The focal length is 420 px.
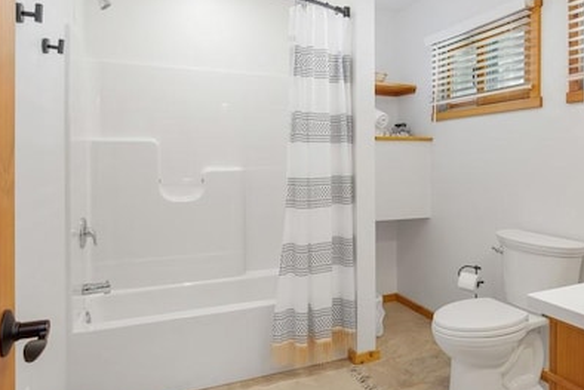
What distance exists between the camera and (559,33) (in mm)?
2007

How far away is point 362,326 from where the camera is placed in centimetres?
255

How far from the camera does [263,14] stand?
10.5 ft

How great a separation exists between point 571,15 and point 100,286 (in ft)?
9.57

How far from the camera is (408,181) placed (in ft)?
9.92

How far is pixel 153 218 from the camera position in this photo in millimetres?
2976

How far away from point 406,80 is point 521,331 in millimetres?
2166

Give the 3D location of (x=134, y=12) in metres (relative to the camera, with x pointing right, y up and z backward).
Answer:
(-1.06, 1.25, -2.95)

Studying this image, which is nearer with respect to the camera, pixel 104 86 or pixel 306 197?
pixel 306 197

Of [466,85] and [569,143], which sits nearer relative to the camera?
[569,143]

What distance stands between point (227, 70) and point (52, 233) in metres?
1.73

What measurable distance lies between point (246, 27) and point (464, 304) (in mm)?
2454

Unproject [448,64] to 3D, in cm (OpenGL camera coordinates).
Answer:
(114, 95, -287)

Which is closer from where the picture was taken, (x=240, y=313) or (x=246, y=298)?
(x=240, y=313)

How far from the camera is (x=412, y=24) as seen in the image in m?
3.25

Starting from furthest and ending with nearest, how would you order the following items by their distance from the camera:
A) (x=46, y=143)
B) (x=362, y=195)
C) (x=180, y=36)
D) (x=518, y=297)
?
(x=180, y=36) > (x=362, y=195) > (x=518, y=297) > (x=46, y=143)

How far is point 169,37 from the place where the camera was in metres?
3.04

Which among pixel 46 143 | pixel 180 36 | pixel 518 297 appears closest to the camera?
pixel 46 143

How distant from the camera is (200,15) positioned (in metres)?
3.08

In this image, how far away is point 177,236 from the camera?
303 cm

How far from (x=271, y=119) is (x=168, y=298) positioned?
1.43 m

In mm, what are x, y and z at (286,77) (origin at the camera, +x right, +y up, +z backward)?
(-27, 923, -3257)

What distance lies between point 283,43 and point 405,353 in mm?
2391
